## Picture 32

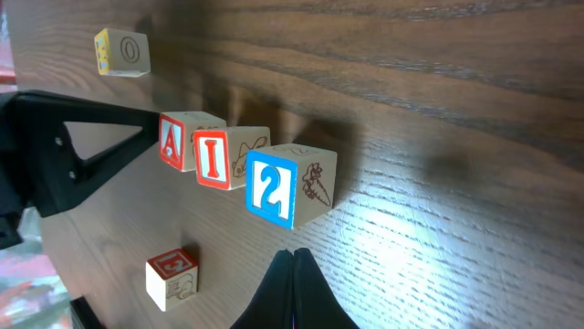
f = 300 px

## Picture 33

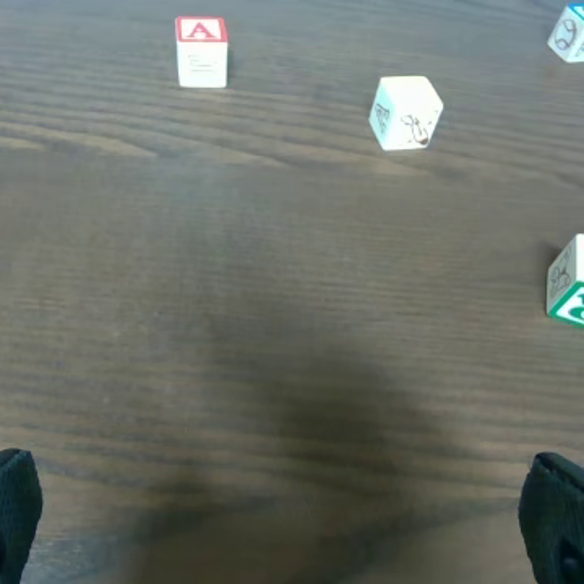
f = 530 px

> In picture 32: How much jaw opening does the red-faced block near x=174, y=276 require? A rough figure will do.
Best guess: 0.05 meters.
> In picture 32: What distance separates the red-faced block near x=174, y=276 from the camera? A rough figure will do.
0.22 meters or so.
